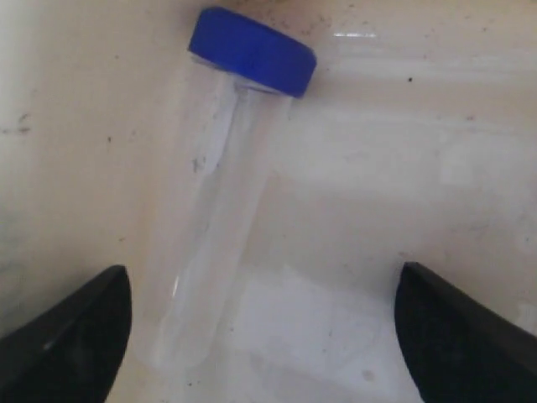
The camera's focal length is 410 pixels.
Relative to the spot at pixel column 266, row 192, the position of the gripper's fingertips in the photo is lower.
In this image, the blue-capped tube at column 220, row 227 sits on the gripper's left.
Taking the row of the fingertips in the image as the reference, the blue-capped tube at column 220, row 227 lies above it.
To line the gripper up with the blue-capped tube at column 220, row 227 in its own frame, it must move 0.4 in up.
